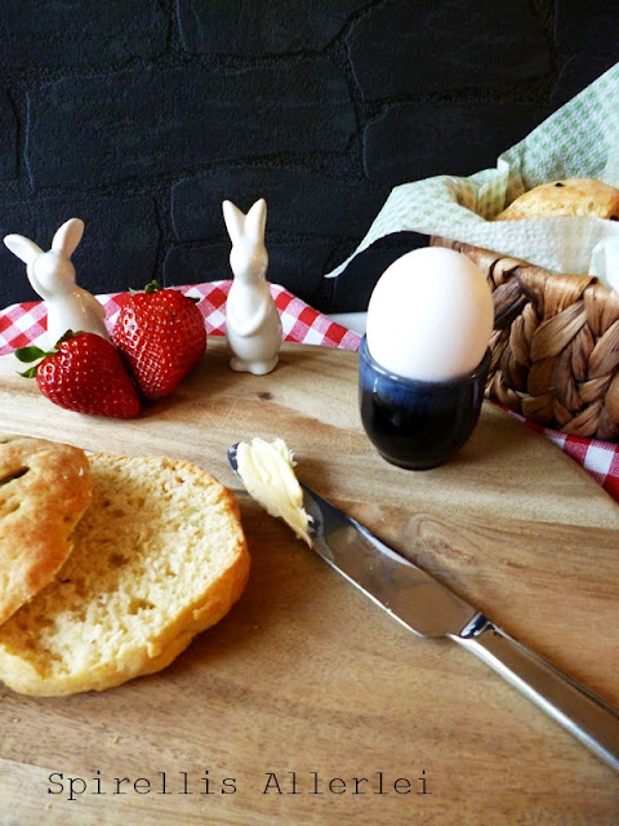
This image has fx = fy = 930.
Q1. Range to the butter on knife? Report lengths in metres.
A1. It's roughly 0.335m from the lens.

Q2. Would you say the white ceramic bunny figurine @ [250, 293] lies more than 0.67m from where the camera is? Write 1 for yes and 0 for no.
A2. 0

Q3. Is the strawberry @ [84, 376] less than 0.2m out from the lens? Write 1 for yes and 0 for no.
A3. 0

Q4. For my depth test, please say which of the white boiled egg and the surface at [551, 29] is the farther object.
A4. The surface at [551, 29] is the farther one.

